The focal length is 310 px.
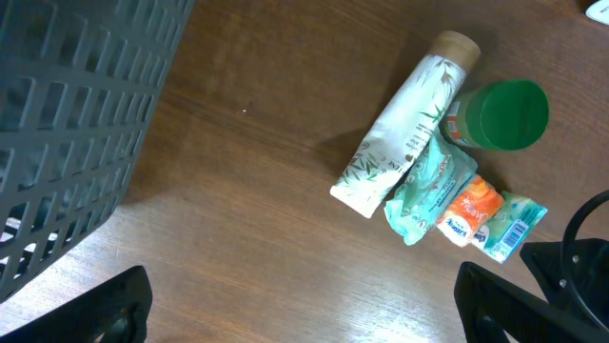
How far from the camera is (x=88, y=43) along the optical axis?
0.559 ft

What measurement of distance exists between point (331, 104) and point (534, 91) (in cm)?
19.4

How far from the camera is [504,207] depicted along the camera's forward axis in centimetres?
34.7

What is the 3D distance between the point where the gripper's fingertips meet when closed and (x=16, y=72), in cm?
15.0

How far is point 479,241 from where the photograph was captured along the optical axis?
35.4cm

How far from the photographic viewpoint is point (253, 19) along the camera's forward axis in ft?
1.112

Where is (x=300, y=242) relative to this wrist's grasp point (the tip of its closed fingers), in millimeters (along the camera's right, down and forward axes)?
(-5, 52, 285)

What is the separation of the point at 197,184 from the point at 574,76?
462 millimetres

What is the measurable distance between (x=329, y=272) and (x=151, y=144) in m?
0.262

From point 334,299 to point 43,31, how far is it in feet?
1.229

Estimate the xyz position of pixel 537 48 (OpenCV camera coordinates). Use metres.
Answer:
(0.269, -0.143, 0.354)

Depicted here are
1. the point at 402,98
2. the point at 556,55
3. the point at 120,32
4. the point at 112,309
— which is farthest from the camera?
the point at 556,55

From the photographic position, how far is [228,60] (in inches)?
13.56

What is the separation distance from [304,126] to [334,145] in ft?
0.138

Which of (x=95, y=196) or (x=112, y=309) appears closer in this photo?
(x=112, y=309)

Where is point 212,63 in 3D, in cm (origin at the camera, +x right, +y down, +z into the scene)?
(-10.3, -12.1, 34.4)

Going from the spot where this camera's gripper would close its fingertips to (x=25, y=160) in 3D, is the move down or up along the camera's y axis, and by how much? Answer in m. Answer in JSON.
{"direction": "up", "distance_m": 0.040}

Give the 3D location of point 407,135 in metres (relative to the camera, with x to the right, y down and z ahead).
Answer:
(0.108, -0.038, 0.326)

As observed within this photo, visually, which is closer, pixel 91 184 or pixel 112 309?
pixel 112 309

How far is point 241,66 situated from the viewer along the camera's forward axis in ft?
1.134

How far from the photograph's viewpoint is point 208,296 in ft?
1.268

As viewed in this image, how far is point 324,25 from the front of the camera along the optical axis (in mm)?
342

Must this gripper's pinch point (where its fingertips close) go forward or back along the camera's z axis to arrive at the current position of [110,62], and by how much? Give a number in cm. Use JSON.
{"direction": "forward", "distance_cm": 10.7}

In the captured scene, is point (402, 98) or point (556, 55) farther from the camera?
point (556, 55)

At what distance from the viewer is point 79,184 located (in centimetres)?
22.5

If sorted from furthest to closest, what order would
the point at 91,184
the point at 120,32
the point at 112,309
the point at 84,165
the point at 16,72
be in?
the point at 91,184
the point at 84,165
the point at 120,32
the point at 16,72
the point at 112,309

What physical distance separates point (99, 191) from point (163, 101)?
0.421 feet
